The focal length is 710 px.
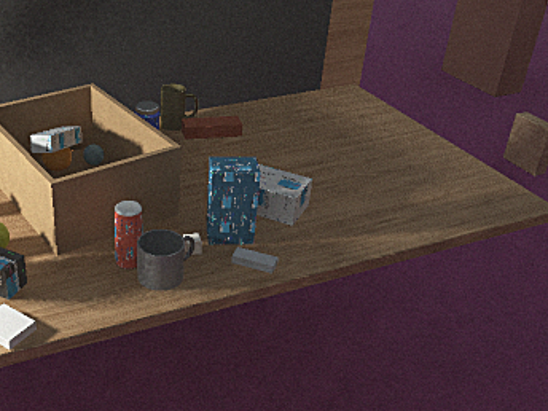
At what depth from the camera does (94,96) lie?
1719 mm

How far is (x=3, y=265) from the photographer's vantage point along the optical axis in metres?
1.249

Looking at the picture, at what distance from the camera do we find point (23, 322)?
119.6 centimetres

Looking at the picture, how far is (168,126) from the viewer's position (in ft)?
6.296

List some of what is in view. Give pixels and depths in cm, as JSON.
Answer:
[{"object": "block", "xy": [211, 128], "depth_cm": 189.2}, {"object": "can", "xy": [128, 233], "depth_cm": 133.8}]

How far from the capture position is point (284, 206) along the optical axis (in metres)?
1.565

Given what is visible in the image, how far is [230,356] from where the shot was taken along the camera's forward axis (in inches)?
88.32

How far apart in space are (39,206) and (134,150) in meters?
0.304

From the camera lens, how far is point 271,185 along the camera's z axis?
1582 mm

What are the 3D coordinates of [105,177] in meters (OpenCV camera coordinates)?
(-0.335, -0.056, 1.393)

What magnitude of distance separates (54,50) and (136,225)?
842 millimetres

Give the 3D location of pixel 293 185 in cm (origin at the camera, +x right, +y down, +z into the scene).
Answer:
(4.1, -4.4, 159.1)

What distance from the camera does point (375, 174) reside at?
181.4cm
